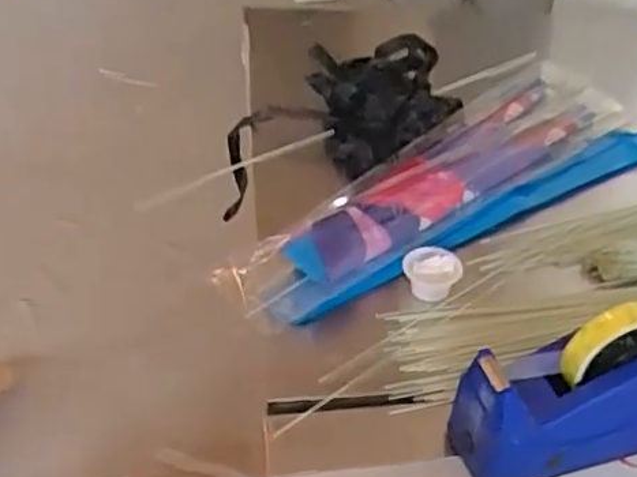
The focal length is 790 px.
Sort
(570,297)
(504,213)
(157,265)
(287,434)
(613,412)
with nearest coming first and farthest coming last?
(613,412) < (287,434) < (570,297) < (504,213) < (157,265)

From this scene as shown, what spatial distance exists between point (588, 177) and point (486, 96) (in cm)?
18.0

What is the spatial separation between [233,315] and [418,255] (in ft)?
2.043

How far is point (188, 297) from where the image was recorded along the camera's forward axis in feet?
4.313

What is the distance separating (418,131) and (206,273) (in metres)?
0.529

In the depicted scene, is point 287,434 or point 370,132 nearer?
point 287,434

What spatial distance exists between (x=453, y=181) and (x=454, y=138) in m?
0.087

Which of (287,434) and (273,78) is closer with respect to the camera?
(287,434)

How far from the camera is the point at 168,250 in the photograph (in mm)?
1326

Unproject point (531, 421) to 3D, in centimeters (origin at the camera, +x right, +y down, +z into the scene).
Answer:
(14.5, 12.5, 51.7)

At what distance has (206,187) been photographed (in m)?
1.290

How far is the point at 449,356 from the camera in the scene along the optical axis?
65.9cm

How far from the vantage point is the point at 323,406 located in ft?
2.037

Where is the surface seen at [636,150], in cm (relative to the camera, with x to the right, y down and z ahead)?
(38.5, -10.7, 92.8)

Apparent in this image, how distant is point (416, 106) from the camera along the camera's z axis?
0.928 metres

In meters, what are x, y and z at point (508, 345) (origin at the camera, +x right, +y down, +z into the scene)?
(0.167, 0.094, 0.677)

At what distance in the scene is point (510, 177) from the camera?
0.857m

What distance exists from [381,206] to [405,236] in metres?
0.041

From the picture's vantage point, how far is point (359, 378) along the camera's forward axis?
0.637 m

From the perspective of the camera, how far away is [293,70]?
1.338m

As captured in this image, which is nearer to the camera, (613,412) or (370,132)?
(613,412)

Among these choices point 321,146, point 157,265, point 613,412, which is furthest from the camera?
point 157,265

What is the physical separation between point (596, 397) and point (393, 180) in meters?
0.355
